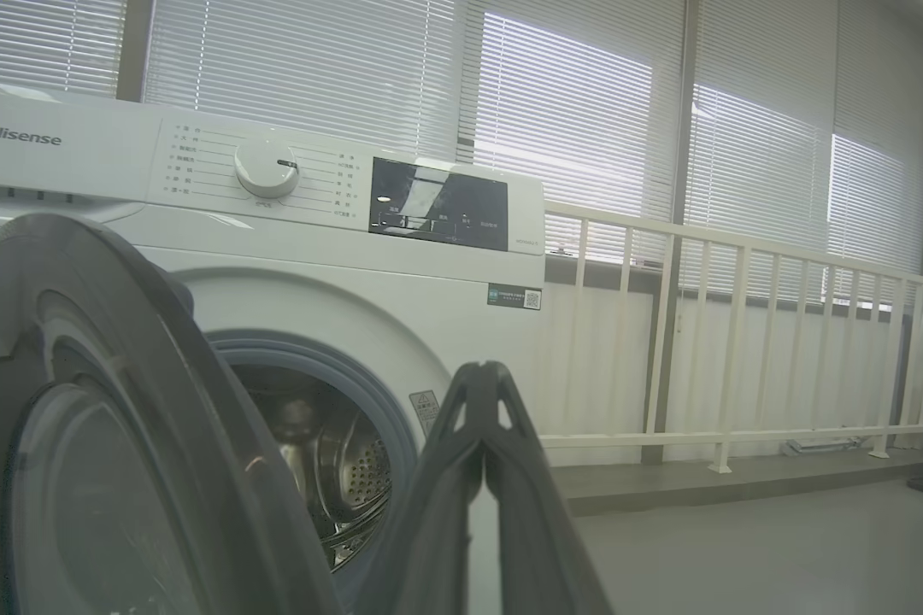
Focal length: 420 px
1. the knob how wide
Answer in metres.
0.05
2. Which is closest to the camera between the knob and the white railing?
knob
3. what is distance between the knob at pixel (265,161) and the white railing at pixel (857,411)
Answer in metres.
2.68
